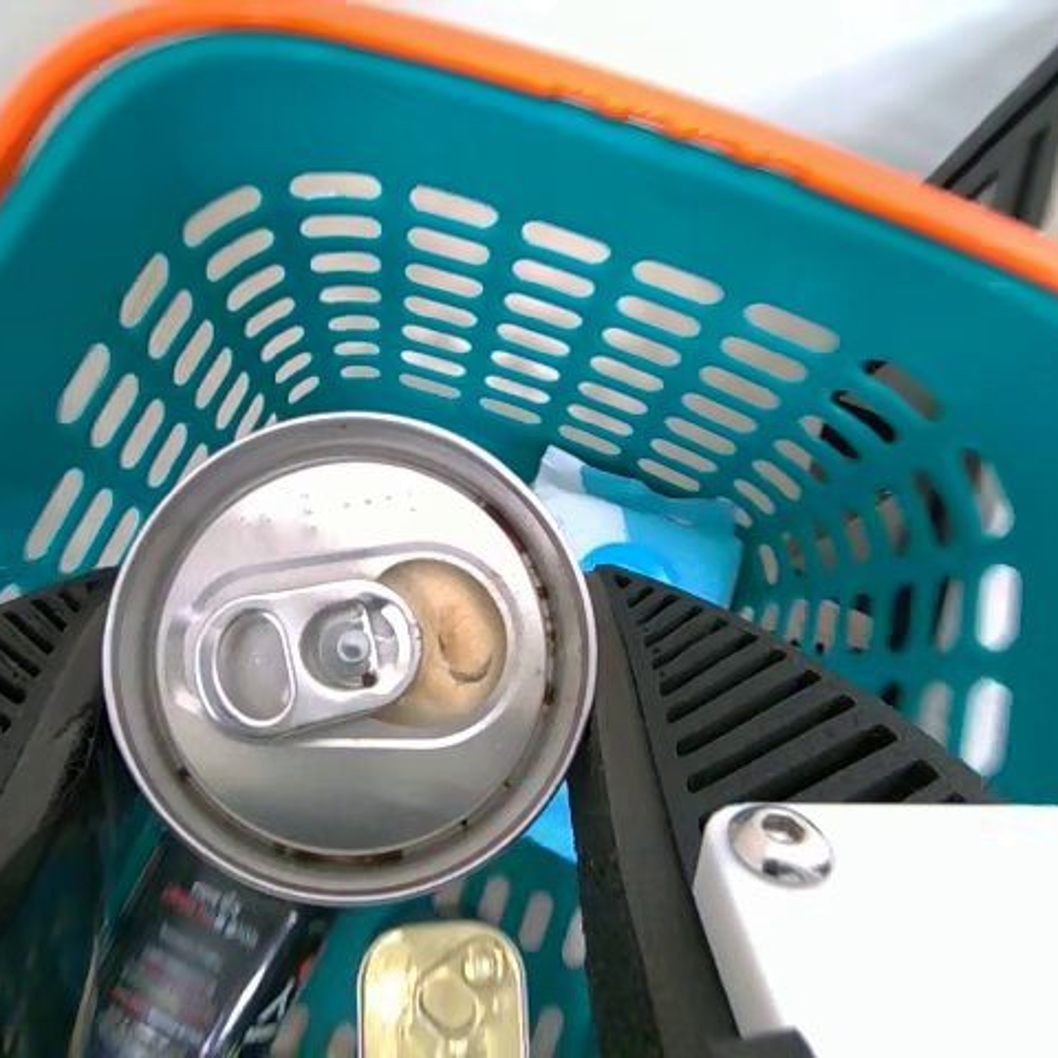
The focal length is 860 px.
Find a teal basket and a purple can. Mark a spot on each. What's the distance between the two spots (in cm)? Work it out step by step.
Teal basket: pixel (594, 164), depth ~ 21.6 cm
Purple can: pixel (241, 519), depth ~ 10.7 cm
Offset in the image plane ~ 11.1 cm
Depth offset = 21.6 - 10.7 = 10.9 cm
Total distance = sqrt(offset in the image plane**2 + depth offset**2) = sqrt(11.1**2 + 10.9**2) = 15.6 cm
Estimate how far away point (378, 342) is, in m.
0.326
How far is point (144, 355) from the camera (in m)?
0.235
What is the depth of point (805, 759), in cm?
8.1
